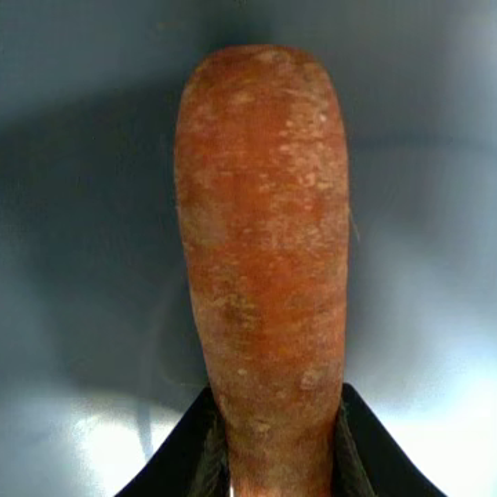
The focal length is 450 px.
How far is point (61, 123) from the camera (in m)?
0.08
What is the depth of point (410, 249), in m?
0.10
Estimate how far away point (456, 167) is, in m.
0.09
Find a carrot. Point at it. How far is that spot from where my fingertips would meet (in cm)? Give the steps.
Where the fingertips would meet: at (267, 407), depth ~ 9.5 cm
Carrot: at (261, 163), depth ~ 6.5 cm
Ahead = object depth - fingertip depth = 6.5 - 9.5 = -3.0 cm
Right of the fingertips ~ -0.1 cm
Down from the fingertips ~ -4.6 cm
Distance = sqrt(ahead**2 + right**2 + down**2) = sqrt((-3.0)**2 + (-0.1)**2 + (-4.6)**2) = 5.5 cm
